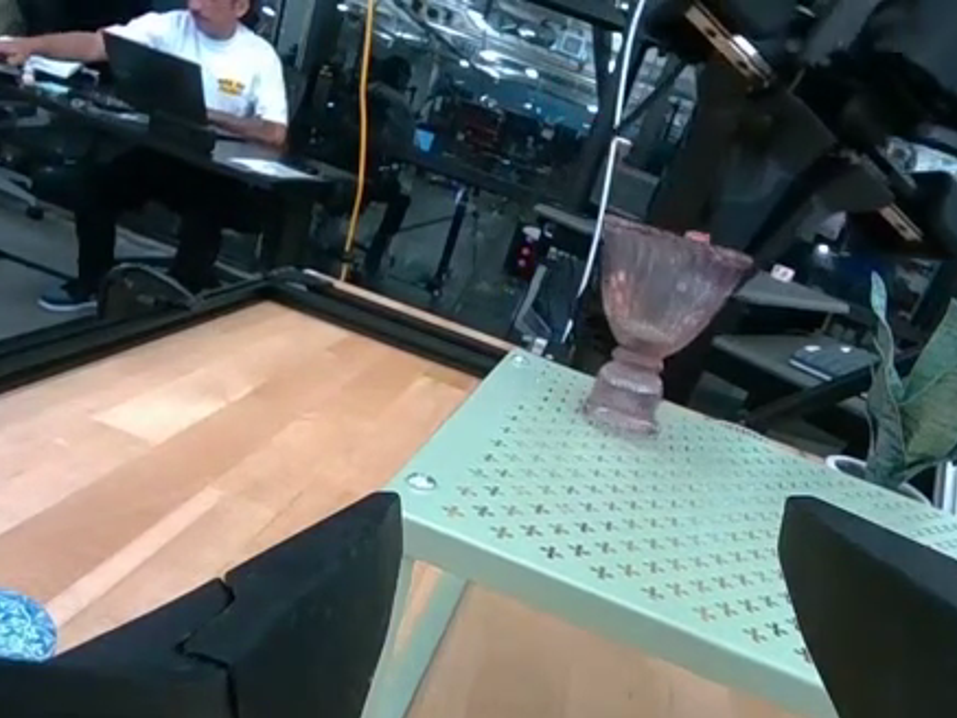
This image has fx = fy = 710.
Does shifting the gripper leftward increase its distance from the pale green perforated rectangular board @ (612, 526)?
yes
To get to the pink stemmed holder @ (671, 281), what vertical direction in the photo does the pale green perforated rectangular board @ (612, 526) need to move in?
up
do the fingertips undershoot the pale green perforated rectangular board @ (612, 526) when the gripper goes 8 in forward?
no
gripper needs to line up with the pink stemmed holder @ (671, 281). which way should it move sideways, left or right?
right
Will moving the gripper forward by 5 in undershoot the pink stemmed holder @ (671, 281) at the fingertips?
yes
